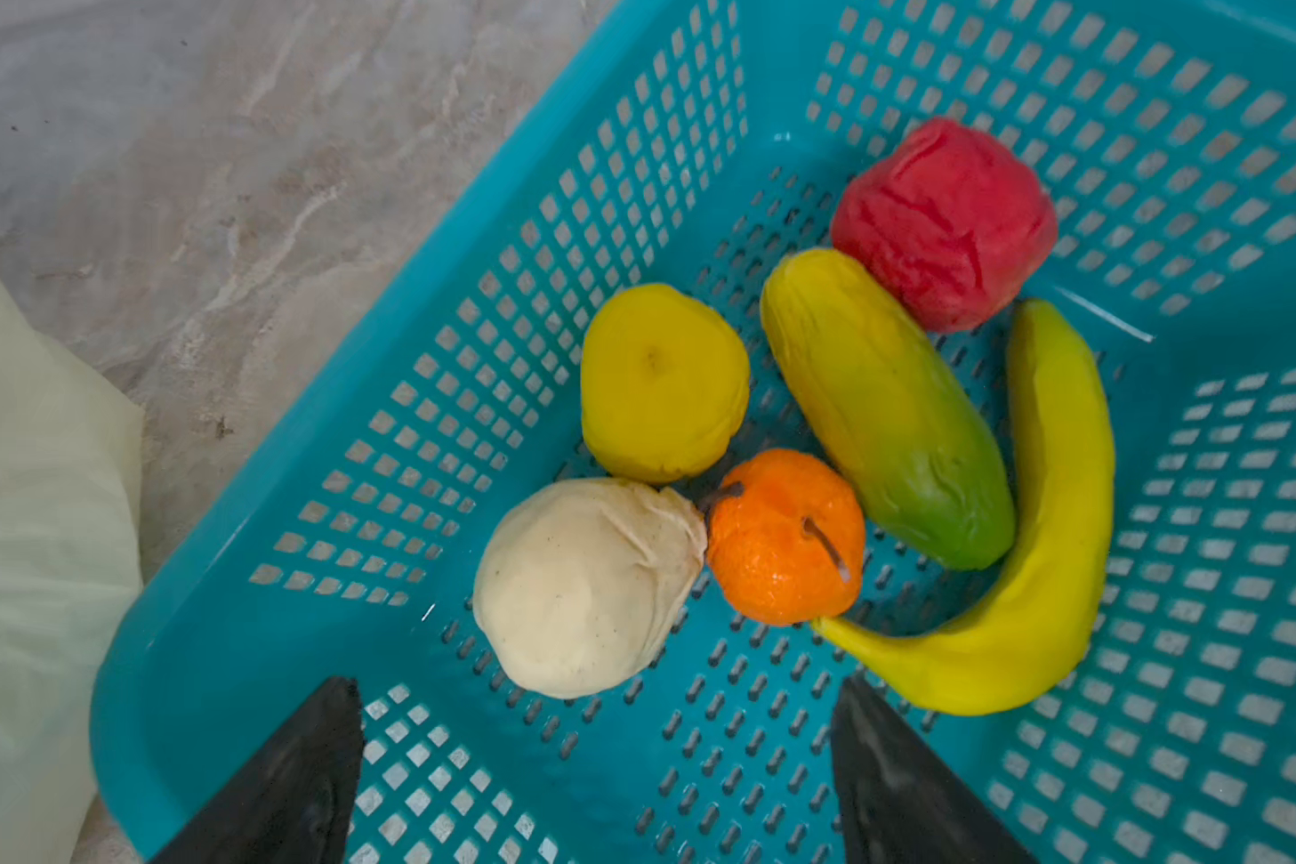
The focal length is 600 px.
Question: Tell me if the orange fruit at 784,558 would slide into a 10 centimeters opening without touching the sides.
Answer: Yes.

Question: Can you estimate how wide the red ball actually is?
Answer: A gripper closing on the red ball needs an opening of about 6.3 centimeters.

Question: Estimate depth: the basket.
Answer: As far as I can tell, the basket is 18.5 centimeters from the camera.

